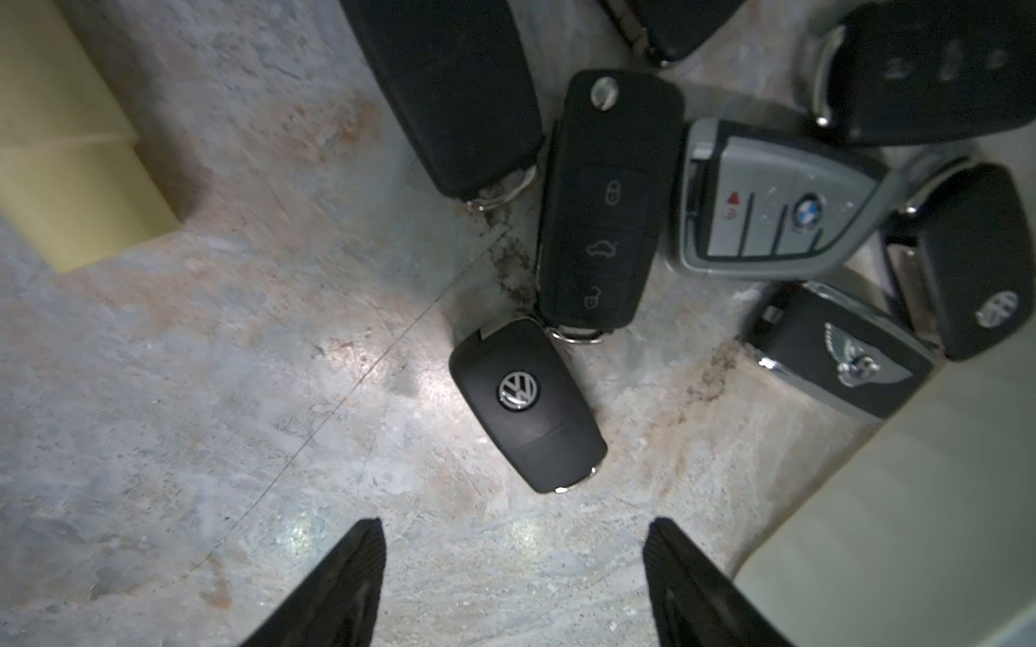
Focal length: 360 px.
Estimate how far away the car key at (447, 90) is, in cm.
8.4
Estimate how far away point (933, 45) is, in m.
0.10
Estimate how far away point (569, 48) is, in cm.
9.8
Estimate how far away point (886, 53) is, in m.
0.10
